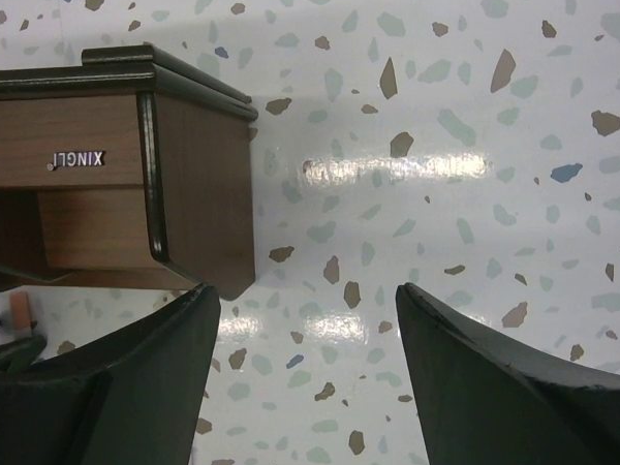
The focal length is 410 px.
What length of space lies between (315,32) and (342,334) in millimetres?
218

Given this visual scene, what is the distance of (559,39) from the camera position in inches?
10.36

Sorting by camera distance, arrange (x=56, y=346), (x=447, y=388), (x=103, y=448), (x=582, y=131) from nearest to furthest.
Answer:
(x=103, y=448), (x=447, y=388), (x=582, y=131), (x=56, y=346)

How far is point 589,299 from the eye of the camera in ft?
0.912

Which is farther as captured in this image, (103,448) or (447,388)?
(447,388)

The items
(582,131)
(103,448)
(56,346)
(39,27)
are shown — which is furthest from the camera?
(56,346)

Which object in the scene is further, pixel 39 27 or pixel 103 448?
pixel 39 27

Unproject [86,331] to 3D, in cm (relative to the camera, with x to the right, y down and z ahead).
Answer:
(-18.9, 8.3, 33.8)

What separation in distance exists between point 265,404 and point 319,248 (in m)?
0.135

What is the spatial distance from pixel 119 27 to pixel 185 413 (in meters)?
0.302

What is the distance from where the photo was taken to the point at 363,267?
0.979 feet

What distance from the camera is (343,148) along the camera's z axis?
291 millimetres

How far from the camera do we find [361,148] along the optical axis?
289 mm

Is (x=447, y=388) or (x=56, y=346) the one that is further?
(x=56, y=346)

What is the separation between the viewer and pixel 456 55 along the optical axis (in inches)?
10.76

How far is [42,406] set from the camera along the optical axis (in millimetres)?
52

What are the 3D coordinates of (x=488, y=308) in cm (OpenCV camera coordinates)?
(12.8, 5.4, 28.8)

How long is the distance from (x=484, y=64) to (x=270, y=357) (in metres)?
0.260

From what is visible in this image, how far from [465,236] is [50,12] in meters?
0.353

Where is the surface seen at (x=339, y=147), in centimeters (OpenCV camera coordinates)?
(2.1, -6.1, 29.1)

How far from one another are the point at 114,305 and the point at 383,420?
0.773ft

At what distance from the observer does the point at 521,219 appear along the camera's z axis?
0.279 metres

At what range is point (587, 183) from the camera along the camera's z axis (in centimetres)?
27.0
